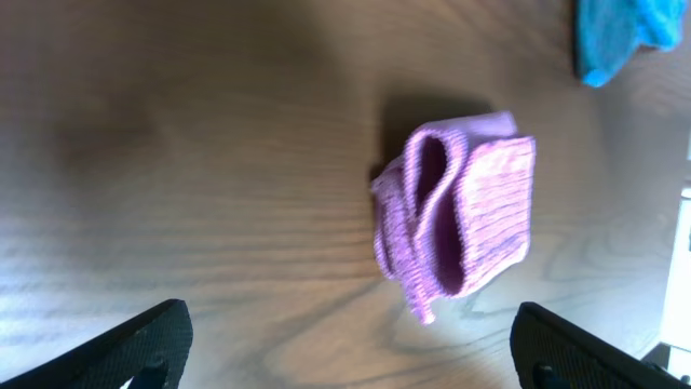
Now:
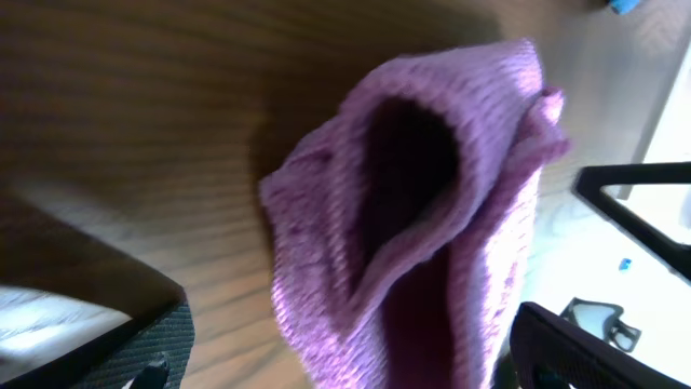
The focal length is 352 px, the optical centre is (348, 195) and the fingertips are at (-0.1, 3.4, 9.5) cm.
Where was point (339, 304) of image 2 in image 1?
[411, 226]
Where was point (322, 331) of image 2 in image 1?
[404, 244]
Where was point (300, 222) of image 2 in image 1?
[391, 193]
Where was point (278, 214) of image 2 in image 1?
[380, 193]
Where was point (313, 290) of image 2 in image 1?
[399, 222]
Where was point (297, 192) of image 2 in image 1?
[389, 182]
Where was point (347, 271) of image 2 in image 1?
[414, 209]
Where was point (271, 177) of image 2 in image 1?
[376, 179]
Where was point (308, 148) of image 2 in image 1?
[392, 166]
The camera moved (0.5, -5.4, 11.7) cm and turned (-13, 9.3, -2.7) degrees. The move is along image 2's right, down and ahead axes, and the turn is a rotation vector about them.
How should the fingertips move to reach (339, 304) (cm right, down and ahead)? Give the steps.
In image 1: (411, 226)
Lens distortion: small
Without the rotation = (411, 226) rotated by (13, -9.3, 2.7) degrees = (354, 147)
Shift in y = 147 - 304 = -157 px
Pixels from centre = 147 - 195 = -48 px
Depth = (focal length * move down - pixels from centre * move ahead) / shift = (352 * (-5.4) - (-48) * 11.7) / (-157) = (-1900.8 - (-561.6)) / (-157) = -1339.2 / (-157) = 8.5 cm
Right of the camera = (x - centre x) * depth / focal length = (339 - 348) * 8.5 / 352 = -0.2 cm
Down from the camera = (y - centre y) * depth / focal length = (304 - 195) * 8.5 / 352 = 2.6 cm
Offset = (right, down, depth) - fingertips = (-0.2, 2.6, 8.5) - (-0.1, 3.4, 9.5) = (-0.1, -0.8, -1.0) cm
Is that point where the fingertips would close? maybe
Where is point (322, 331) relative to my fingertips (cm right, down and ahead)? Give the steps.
In image 1: (404, 244)
Lens distortion: small
Without the rotation = (404, 244) rotated by (13, -9.3, 2.7) degrees = (346, 165)
Shift in y = 165 - 331 = -166 px
Pixels from centre = 165 - 195 = -30 px
Depth = (focal length * move down - pixels from centre * move ahead) / shift = (352 * (-5.4) - (-30) * 11.7) / (-166) = (-1900.8 - (-351)) / (-166) = -1549.8 / (-166) = 9.3 cm
Right of the camera = (x - centre x) * depth / focal length = (322 - 348) * 9.3 / 352 = -0.7 cm
Down from the camera = (y - centre y) * depth / focal length = (331 - 195) * 9.3 / 352 = 3.6 cm
Offset = (right, down, depth) - fingertips = (-0.7, 3.6, 9.3) - (-0.1, 3.4, 9.5) = (-0.6, 0.2, -0.2) cm
Is that point where the fingertips would close? yes
